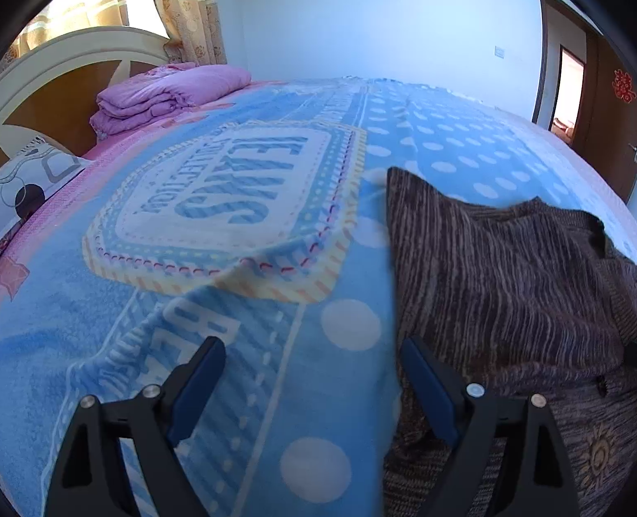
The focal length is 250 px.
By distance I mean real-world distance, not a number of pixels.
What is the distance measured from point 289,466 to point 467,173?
31.3 cm

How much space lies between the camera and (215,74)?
2.174ft

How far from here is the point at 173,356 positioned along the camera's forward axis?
0.10 metres

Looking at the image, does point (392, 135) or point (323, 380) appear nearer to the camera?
point (323, 380)

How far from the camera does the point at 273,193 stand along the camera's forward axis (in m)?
0.21

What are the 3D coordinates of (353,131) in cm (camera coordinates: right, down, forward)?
(4.8, -17.1, 30.7)

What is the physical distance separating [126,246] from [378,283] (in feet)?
0.65

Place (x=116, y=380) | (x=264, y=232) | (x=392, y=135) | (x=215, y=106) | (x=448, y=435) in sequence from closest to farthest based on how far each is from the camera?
1. (x=448, y=435)
2. (x=116, y=380)
3. (x=264, y=232)
4. (x=392, y=135)
5. (x=215, y=106)

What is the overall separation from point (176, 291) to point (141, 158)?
0.33 metres

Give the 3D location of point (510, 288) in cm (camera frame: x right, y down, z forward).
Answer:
(12.1, 1.7, 12.4)

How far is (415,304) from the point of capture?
0.12m

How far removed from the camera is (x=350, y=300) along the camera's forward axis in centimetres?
12.7

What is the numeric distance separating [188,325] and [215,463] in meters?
0.07

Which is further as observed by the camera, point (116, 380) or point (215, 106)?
point (215, 106)

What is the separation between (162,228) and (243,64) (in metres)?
2.06

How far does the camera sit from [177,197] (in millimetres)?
216

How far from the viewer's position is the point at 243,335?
0.11 m

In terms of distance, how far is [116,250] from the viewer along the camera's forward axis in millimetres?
164

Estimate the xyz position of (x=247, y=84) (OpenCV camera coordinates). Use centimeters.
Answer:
(-29.8, -76.3, 87.0)

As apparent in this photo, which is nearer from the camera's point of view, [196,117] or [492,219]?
[492,219]

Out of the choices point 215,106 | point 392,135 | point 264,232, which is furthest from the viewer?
point 215,106

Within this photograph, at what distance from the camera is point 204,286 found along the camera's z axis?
0.416 feet

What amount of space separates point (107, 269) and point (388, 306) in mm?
206
